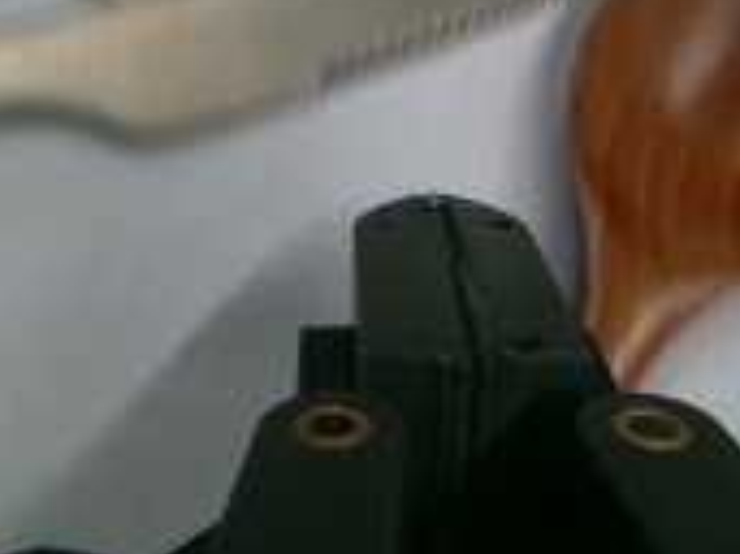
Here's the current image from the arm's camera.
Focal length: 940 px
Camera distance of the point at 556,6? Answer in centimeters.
The point at 556,6 sits about 13.7cm away.
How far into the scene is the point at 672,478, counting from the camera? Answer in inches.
Maybe 2.6in.
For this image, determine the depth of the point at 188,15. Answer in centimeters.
Roughly 12.7cm from the viewpoint.
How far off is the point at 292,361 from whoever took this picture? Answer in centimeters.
I'd estimate 11.4cm.
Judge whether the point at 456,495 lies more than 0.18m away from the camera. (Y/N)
N.
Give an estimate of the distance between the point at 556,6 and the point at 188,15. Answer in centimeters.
I'd say 5.4cm.
